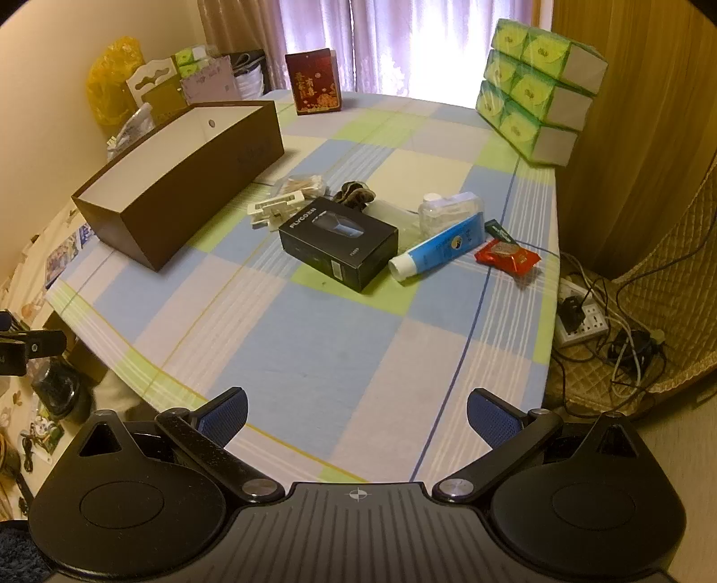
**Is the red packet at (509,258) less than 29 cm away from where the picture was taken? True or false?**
False

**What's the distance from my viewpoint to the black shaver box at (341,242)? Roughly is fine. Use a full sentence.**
The estimated depth of the black shaver box at (341,242) from the camera is 38 cm.

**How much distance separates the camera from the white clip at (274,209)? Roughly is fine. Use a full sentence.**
The camera sees the white clip at (274,209) at a depth of 46 cm.

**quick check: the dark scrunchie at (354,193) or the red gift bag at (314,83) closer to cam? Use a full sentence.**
Out of the dark scrunchie at (354,193) and the red gift bag at (314,83), closest to the camera is the dark scrunchie.

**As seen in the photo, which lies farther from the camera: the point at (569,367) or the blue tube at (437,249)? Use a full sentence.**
Comparing how far the point at (569,367) and the blue tube at (437,249) are from the camera, the farther is the point at (569,367).

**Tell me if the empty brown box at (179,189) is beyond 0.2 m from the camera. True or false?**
True

